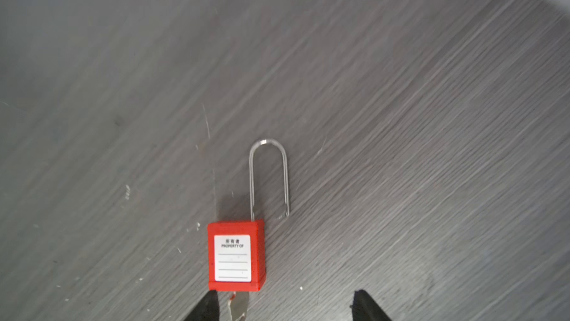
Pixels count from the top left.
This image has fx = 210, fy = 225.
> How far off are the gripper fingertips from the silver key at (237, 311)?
Roughly 10.1 centimeters.
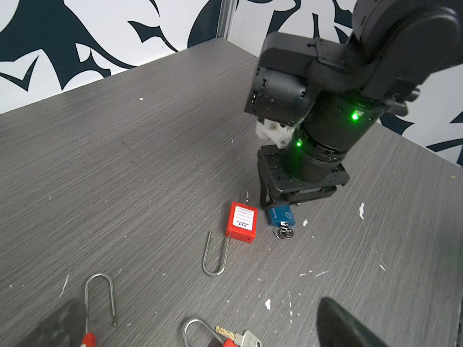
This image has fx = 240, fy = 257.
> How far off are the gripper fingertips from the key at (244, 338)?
Roughly 21.6 centimeters.
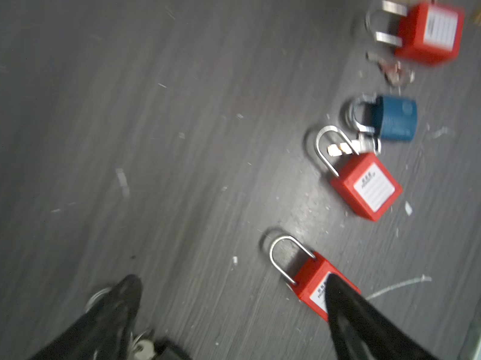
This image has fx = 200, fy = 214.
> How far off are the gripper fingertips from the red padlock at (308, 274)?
Roughly 11.2 centimeters.
